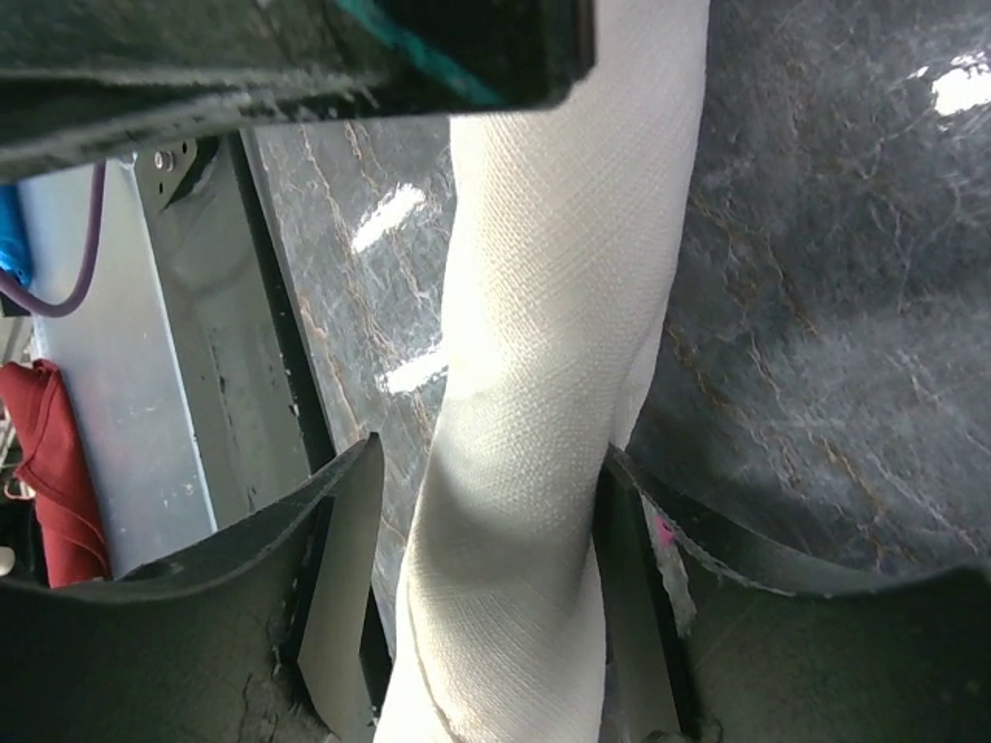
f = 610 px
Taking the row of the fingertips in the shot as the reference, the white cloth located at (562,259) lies above it.
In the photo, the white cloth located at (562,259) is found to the right of the gripper.
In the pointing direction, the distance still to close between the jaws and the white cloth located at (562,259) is 0.007 m.
